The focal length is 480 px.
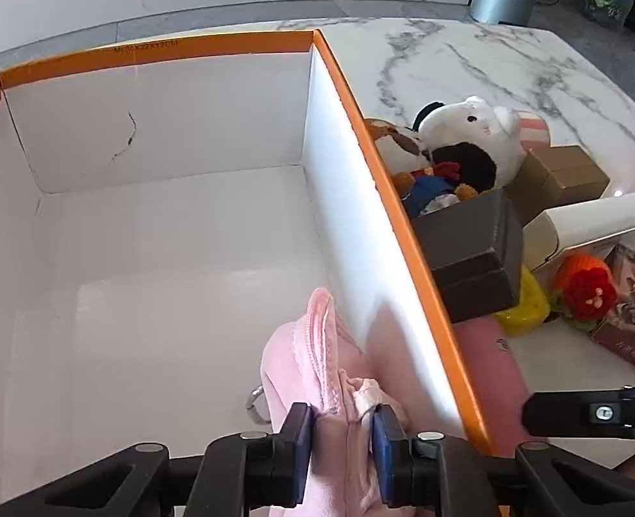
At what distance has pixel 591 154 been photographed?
0.458 meters

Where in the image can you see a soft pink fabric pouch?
(305, 348)

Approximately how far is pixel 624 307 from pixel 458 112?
0.190 m

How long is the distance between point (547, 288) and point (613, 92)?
453 mm

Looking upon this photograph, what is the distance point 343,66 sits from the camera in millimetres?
512

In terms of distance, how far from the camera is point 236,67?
12.01 inches

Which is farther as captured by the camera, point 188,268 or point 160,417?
point 188,268

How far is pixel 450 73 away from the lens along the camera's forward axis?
0.530 m

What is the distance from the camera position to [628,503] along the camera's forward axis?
6.0 centimetres

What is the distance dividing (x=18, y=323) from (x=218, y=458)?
10.10 inches

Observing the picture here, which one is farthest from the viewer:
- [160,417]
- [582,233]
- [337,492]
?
[582,233]

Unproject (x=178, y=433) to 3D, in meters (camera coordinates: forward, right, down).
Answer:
(0.243, -0.077, 0.093)

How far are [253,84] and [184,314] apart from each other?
16.0 cm

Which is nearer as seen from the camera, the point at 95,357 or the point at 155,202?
the point at 95,357

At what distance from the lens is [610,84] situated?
1.940 ft

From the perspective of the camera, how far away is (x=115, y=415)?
246 millimetres

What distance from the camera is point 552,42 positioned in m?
0.654

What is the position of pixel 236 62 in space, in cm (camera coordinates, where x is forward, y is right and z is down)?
(30.2, -5.5, -13.1)
